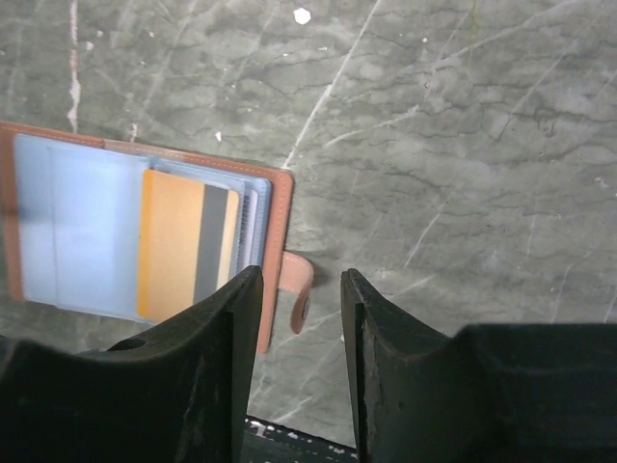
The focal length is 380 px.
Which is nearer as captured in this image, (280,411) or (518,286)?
(518,286)

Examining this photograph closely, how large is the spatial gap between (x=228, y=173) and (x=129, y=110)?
2.46 inches

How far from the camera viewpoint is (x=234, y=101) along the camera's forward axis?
0.185 metres

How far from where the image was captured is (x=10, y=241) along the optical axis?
21.6 centimetres

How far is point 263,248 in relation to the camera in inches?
7.82

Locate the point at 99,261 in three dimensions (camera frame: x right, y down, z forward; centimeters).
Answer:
(-12.2, 1.9, 21.2)

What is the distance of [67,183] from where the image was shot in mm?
202

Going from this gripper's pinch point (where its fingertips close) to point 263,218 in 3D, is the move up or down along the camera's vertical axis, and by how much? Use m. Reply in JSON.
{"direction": "up", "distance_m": 0.022}

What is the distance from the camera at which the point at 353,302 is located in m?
0.104

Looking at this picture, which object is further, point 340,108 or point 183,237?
point 183,237

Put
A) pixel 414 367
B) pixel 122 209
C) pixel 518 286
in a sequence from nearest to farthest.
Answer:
pixel 414 367
pixel 518 286
pixel 122 209

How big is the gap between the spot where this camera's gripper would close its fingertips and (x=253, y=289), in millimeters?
26

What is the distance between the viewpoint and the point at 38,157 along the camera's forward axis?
20.0 centimetres

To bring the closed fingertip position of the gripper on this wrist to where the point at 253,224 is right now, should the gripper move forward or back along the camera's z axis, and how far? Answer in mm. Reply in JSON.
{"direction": "forward", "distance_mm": 44}

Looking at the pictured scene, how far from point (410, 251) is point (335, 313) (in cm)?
5.3

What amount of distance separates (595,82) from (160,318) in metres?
0.241

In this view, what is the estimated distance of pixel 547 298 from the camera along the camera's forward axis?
180mm

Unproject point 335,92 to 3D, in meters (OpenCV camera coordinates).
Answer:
(0.009, -0.063, 0.175)

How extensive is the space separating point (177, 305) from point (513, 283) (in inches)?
6.93

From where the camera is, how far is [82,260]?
21.3 centimetres

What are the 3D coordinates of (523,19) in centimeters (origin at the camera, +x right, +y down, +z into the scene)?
(8.5, -8.6, 15.4)

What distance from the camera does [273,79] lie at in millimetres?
179

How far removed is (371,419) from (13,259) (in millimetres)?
237

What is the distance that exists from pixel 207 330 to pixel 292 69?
0.438ft

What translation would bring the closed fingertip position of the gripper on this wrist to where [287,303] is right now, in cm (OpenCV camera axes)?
(-1.2, 2.4, 5.8)

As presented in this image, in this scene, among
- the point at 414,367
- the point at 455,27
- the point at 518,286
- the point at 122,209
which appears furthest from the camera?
the point at 122,209
